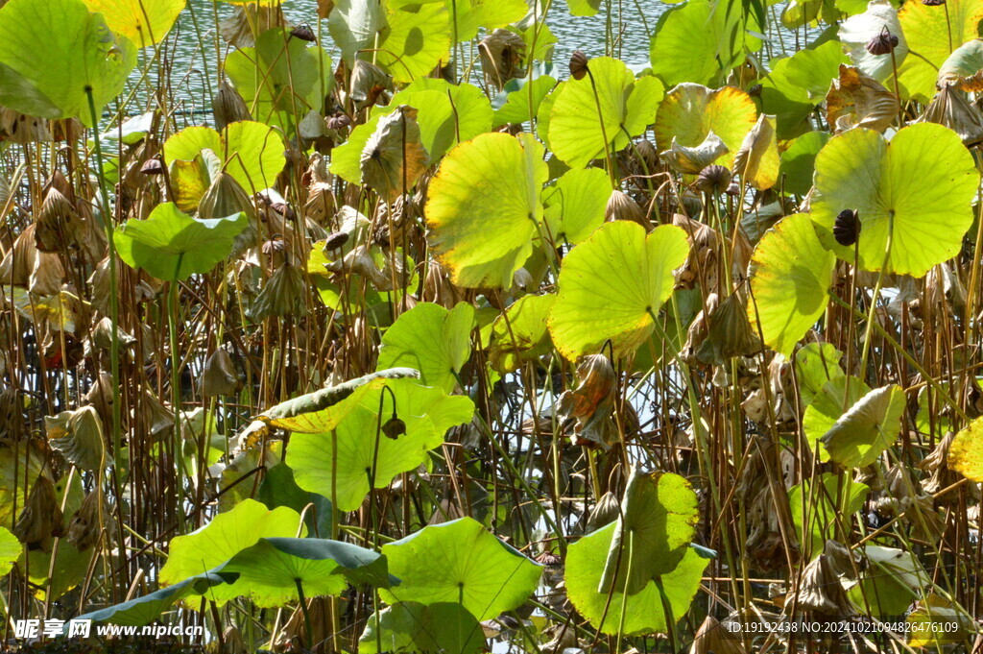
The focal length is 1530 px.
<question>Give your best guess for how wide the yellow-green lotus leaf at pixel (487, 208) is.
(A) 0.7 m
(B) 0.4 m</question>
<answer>B</answer>
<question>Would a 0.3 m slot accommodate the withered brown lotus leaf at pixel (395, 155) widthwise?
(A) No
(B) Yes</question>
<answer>B</answer>
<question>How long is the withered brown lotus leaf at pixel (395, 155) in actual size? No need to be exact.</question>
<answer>0.2 m</answer>
